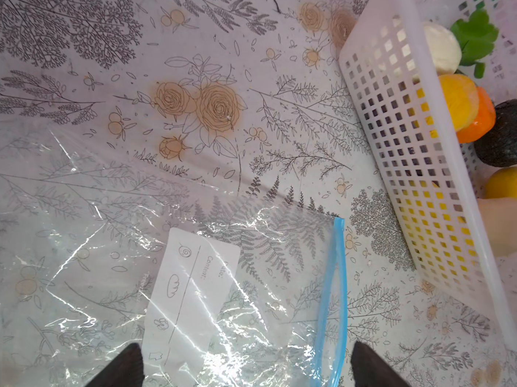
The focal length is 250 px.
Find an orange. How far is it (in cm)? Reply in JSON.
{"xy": [478, 130], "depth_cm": 28.6}
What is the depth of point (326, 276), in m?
0.27
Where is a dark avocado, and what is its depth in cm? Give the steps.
Pixel: (512, 141)
Endpoints: (499, 104), (514, 164)
Size in pixels = √((514 − 499)² + (164 − 104)²) = 62 px
Physical size ≈ 7.2 cm
Depth = focal length × physical size / size in pixels = 250 × 7.2 / 62 = 29.0 cm
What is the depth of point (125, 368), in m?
0.08
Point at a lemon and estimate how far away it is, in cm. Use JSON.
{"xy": [461, 94], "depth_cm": 24.1}
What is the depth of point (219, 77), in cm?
22.9
